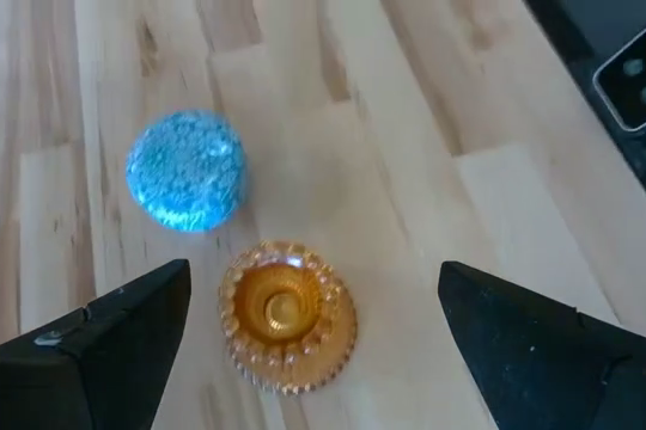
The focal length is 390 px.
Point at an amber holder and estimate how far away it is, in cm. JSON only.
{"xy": [287, 311], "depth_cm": 19.2}
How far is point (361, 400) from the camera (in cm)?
19.1
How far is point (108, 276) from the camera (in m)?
0.220
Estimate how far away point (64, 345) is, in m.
0.060
